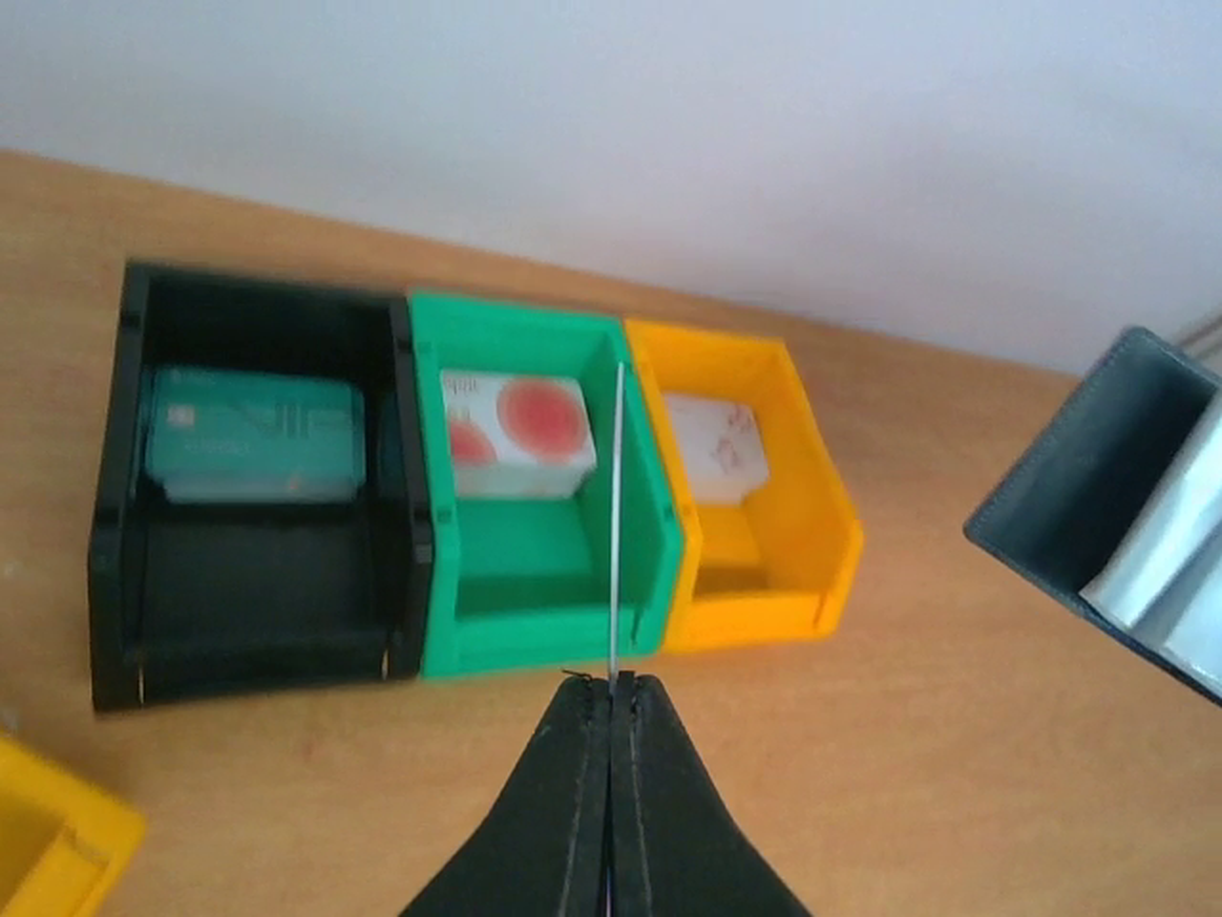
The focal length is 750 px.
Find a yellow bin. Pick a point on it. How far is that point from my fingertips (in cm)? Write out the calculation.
Where the fingertips would meet: pixel (610, 717), depth ≈ 9.5 cm
Yellow bin: pixel (770, 562), depth ≈ 46.6 cm
Forward = object depth − fingertip depth = 46.6 − 9.5 = 37.1 cm
Right of the fingertips ≈ 10.3 cm
Down from the fingertips ≈ 3.5 cm
Distance = √(forward² + right² + down²) = √(37.1² + 10.3² + 3.5²) = 38.7 cm
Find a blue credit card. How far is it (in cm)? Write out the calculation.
Pixel: (235, 438)
Edge pixels: (254, 373), (254, 501)
Apparent size = 501 − 373 = 128 px
Physical size ≈ 6.2 cm
Depth = focal length × physical size ÷ apparent size = 750 × 6.2 ÷ 128 = 36.3 cm
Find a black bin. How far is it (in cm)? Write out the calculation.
Pixel: (235, 597)
Edge pixels: (260, 281), (260, 690)
Apparent size = 690 − 281 = 409 px
Physical size ≈ 17.9 cm
Depth = focal length × physical size ÷ apparent size = 750 × 17.9 ÷ 409 = 32.8 cm
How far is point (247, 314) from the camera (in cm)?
34.6
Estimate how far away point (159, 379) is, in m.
0.342
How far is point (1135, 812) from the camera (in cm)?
49.8
